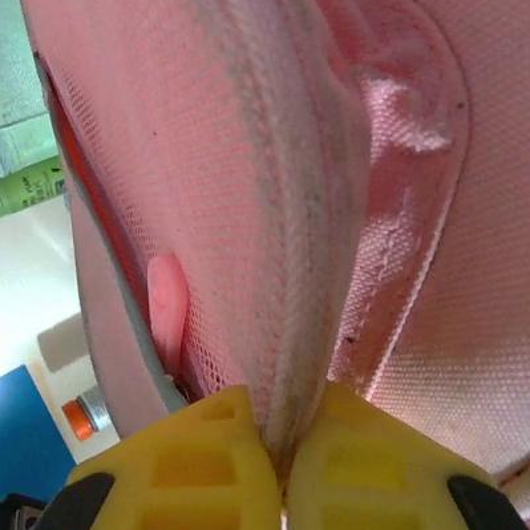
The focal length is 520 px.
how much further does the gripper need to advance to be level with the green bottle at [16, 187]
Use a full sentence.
Looking down the gripper's axis, the fingertips are behind the green bottle at [16, 187] by 36.3 cm.

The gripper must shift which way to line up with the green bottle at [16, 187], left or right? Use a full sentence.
For alignment with the green bottle at [16, 187], the direction of travel is left.

